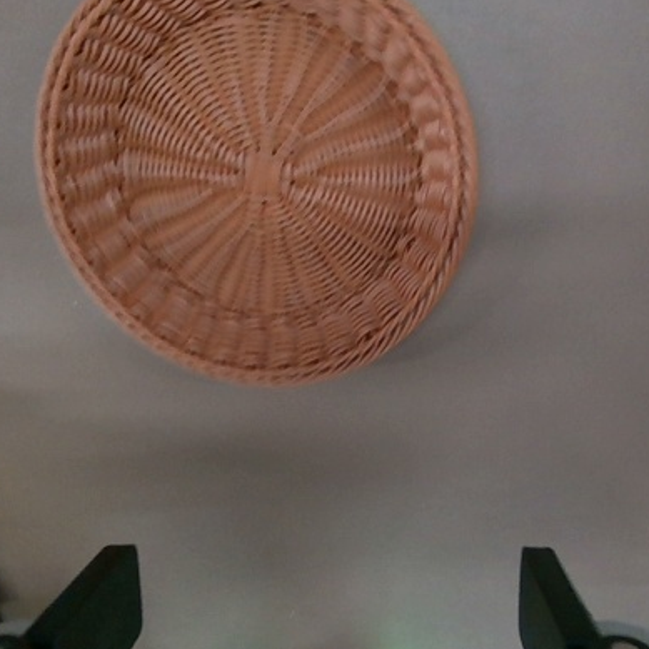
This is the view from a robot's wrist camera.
Q1. How far does the basket at 254,159 sit from the gripper fingertips, in centimeters?
A1. Roughly 36.3 cm

